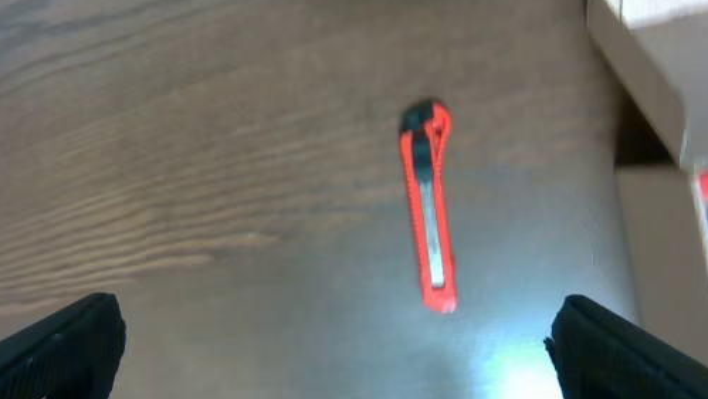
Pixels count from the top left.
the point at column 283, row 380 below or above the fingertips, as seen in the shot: below
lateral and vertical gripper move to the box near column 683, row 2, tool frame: 23cm to the right, 3cm up
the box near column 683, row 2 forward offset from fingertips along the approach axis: 24cm
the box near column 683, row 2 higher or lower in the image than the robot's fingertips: higher
